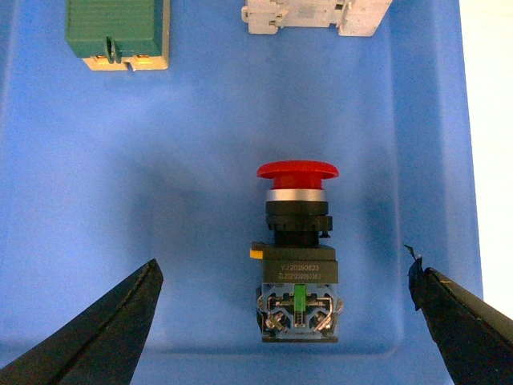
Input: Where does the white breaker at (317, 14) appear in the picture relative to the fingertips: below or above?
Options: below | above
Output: above
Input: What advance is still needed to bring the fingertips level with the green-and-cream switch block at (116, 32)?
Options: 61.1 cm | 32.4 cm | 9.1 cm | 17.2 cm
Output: 9.1 cm
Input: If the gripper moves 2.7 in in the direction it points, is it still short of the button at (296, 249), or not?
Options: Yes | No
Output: No
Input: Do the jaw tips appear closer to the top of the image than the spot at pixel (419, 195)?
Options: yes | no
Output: no
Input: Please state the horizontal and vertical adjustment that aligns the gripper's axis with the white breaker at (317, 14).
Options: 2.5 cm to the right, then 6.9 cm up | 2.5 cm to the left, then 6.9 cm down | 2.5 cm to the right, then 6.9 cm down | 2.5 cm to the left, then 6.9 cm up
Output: 2.5 cm to the right, then 6.9 cm up
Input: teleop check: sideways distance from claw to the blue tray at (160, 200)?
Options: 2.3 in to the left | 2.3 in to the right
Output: 2.3 in to the left
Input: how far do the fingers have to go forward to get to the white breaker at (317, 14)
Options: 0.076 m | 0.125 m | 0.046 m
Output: 0.125 m
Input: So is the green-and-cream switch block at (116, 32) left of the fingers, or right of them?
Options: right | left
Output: left
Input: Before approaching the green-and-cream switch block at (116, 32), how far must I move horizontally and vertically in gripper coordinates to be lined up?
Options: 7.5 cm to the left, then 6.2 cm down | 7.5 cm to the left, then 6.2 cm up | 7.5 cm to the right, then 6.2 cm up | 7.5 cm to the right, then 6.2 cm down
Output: 7.5 cm to the left, then 6.2 cm up
